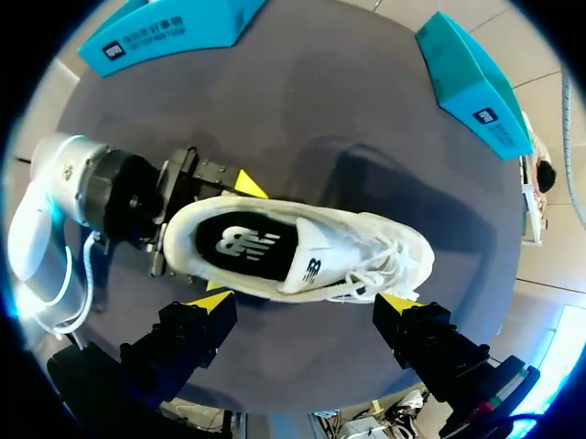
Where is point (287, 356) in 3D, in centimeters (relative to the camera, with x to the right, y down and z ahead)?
(-2.6, 18.6, 22.7)

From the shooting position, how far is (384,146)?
24.7 centimetres

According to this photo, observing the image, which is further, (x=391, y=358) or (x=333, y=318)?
(x=391, y=358)

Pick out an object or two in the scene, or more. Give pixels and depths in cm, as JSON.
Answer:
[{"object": "dark insole", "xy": [243, 245], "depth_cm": 17.8}]

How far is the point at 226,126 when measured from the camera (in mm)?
206

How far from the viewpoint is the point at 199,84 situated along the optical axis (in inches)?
7.62

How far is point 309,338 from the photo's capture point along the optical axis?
233 mm

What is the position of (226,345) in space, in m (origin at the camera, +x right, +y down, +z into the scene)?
(-0.109, 0.165, 0.211)

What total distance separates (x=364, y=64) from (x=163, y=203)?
0.368m

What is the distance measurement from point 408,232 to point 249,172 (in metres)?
0.193

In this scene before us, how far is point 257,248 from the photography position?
0.182 metres

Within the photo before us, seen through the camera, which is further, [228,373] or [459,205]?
[459,205]

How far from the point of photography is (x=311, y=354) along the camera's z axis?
0.234 meters

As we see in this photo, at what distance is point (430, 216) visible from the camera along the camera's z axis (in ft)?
0.876

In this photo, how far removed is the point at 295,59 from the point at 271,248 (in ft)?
0.931

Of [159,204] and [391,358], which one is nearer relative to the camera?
[159,204]

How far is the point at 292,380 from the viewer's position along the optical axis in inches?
9.04

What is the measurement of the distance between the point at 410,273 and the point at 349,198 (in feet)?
0.391
